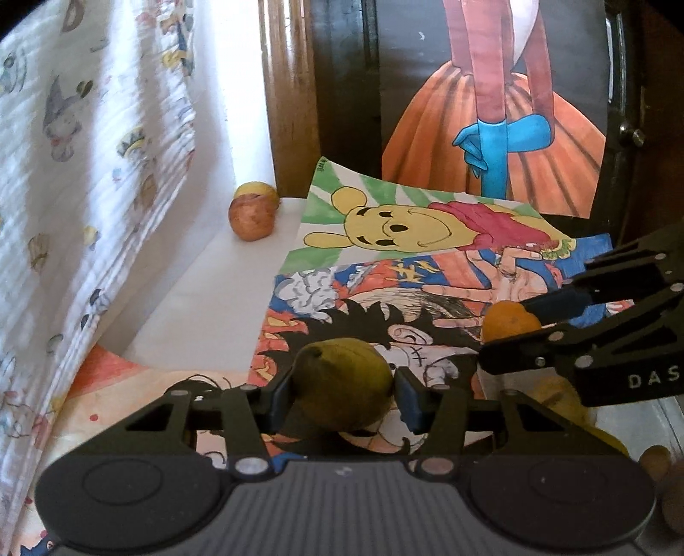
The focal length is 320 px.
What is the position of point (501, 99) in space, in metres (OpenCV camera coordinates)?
(0.343, -0.432, 0.532)

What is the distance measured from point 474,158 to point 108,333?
0.729 m

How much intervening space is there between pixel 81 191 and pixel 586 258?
18.16 inches

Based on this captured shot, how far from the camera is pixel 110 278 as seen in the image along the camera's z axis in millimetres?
197

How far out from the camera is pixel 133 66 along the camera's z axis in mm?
168

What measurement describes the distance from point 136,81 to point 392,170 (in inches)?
22.48

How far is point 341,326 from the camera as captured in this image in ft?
0.846

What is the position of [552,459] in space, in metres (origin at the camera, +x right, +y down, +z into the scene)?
(0.045, 0.036, 0.051)

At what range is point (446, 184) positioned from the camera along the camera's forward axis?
0.671 m

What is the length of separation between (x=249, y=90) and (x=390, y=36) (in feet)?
1.100

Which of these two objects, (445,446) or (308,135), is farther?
(308,135)

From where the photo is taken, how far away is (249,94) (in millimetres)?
391

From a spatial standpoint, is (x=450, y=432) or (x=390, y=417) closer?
(x=450, y=432)

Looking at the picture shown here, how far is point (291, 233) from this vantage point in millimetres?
408

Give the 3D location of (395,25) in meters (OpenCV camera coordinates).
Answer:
(0.104, -0.552, 0.463)

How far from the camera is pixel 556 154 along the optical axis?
1.916 ft

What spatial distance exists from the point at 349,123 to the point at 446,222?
13.84 inches

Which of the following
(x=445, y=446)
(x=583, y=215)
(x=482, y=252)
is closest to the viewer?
(x=445, y=446)

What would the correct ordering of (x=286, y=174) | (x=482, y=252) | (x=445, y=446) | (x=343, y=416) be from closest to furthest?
(x=445, y=446) → (x=343, y=416) → (x=482, y=252) → (x=286, y=174)

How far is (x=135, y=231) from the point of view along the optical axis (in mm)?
222

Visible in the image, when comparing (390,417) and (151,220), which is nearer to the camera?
(390,417)

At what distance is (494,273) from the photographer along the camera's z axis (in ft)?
0.905

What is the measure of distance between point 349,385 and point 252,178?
43.5 cm
